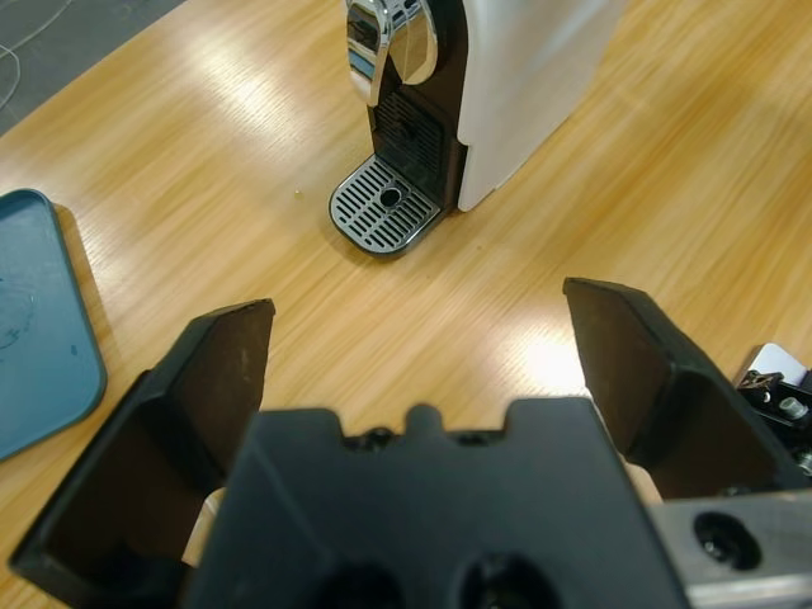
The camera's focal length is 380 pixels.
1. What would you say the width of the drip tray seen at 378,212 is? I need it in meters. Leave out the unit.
0.083
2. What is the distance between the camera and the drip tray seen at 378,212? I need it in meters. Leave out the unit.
0.330
